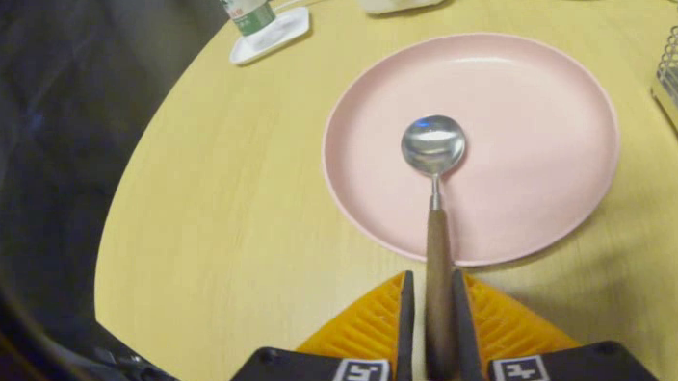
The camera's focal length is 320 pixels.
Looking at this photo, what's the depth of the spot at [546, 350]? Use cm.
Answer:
7 cm
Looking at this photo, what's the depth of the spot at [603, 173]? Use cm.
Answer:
13 cm
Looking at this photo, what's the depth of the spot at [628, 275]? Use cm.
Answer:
12 cm
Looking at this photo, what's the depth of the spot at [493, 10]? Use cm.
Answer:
29 cm
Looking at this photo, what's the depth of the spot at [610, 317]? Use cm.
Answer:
11 cm
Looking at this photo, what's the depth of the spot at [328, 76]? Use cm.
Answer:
33 cm
